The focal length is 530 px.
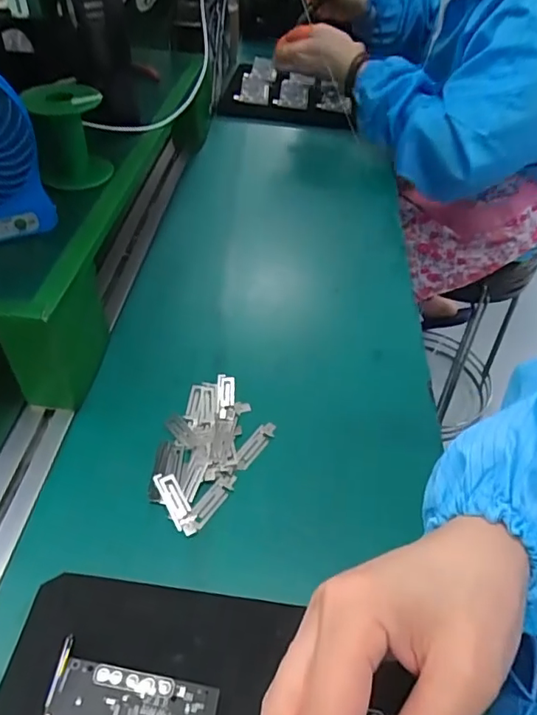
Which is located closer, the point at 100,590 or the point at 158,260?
the point at 100,590

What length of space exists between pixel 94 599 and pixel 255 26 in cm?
114.5

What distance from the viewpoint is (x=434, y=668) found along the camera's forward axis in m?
0.193

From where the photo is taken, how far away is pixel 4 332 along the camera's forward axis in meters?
0.369

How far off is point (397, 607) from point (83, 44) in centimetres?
58.9

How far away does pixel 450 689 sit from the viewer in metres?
0.189

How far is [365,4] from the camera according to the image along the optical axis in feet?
3.012

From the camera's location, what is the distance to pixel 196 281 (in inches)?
32.84

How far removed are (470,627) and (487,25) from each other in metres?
0.683

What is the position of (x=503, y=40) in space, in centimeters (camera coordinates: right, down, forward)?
(27.3, -36.9, 61.9)

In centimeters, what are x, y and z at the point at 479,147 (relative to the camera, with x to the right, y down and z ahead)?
(27.1, -27.0, 68.4)

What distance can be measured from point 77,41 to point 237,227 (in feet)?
1.172

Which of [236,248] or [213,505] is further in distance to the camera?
[236,248]

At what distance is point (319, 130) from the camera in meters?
0.841

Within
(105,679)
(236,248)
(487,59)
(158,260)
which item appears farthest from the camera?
(236,248)

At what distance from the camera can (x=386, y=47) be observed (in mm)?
995

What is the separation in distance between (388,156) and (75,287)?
20.92 inches

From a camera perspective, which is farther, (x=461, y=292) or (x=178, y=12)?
(x=461, y=292)

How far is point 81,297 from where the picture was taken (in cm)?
42.2

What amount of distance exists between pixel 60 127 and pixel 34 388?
0.219 metres

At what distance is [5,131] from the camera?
1.195 feet

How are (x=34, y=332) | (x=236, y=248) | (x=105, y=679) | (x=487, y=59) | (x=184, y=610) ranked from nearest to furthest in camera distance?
(x=105, y=679) → (x=184, y=610) → (x=34, y=332) → (x=487, y=59) → (x=236, y=248)

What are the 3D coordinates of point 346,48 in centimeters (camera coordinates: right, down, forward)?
(10.9, -43.2, 74.2)
